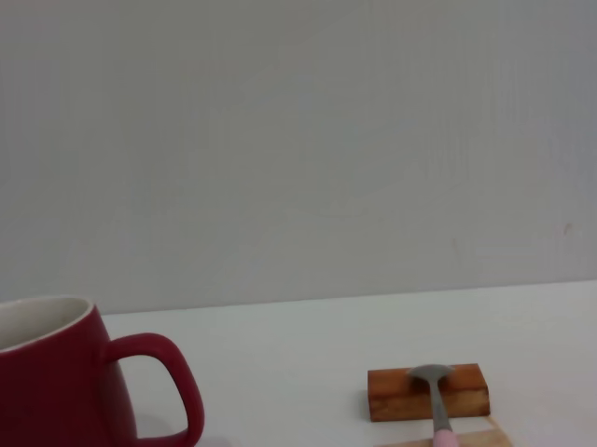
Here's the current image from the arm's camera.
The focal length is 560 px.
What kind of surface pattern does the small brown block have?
Wood grain

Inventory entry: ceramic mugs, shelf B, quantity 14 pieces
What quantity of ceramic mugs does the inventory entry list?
14 pieces

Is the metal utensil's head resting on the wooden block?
Yes, its metal head is resting on the wooden block.

What's the camera depth reading for the spoon at (x=436, y=396)? [mm]
The camera is 288 millimetres from the spoon at (x=436, y=396).

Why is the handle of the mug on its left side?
The mug's handle is actually on its right side as seen here.

How far from the spot at (x=320, y=347) is the cup at (x=65, y=373)? [mm]
Looks like 202 millimetres.

How far is the cup at (x=65, y=373) from me, looking through this camera? [mm]
It's 235 millimetres away.

Find the depth of the spot at (x=506, y=190). [mm]
Depth: 466 millimetres.

